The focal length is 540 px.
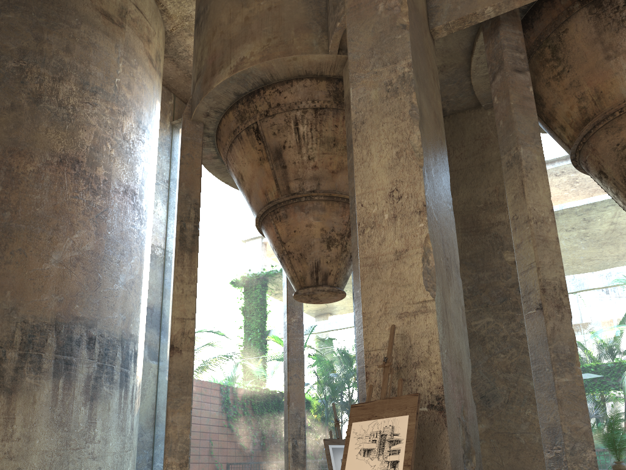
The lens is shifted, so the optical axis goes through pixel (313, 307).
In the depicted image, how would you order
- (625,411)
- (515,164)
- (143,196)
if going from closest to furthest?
(515,164) < (143,196) < (625,411)

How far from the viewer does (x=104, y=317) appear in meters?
9.46

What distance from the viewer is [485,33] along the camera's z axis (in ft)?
21.1

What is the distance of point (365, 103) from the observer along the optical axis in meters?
5.01

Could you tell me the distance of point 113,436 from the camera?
30.6 ft

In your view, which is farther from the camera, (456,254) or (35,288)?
(35,288)

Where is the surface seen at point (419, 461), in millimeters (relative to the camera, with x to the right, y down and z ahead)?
(786, 1133, 3958)

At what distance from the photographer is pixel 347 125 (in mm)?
7039

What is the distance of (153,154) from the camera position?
11923mm

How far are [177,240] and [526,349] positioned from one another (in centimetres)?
508

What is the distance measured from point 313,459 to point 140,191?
2844 centimetres

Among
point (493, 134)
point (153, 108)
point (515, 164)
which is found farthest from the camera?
point (153, 108)

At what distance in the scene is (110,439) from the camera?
9239mm

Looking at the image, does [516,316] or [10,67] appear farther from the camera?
[10,67]

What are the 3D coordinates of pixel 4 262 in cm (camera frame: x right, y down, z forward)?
(-486, -71, 847)

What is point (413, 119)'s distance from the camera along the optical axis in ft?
15.6

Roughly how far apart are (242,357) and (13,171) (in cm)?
3581

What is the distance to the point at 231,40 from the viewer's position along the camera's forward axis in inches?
300

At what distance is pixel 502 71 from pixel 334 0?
2.42 metres

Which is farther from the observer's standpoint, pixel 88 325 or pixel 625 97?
pixel 88 325

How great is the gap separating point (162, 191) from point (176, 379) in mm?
8553

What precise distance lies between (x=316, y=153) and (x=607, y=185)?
12.5 feet

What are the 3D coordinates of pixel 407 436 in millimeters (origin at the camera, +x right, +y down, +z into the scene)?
(605, 825, 3441)
